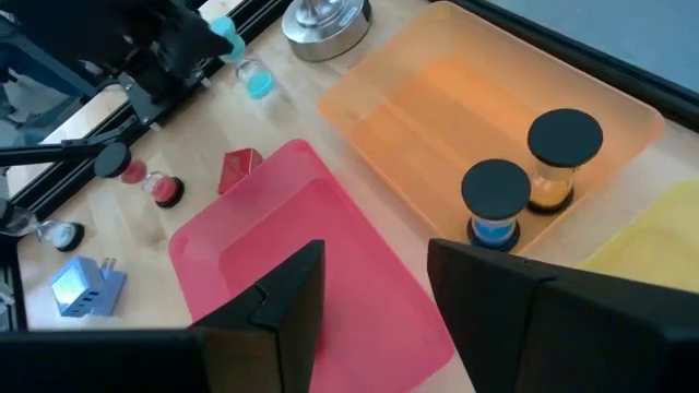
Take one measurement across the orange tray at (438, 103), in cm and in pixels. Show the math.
Real span: about 19.6 cm
Opposite edges: (402, 198), (553, 57)
Span in pixels = sqrt((553 - 402)^2 + (198 - 57)^2) = 207 px
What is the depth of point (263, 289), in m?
0.072
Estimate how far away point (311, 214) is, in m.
0.408
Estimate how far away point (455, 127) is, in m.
0.395
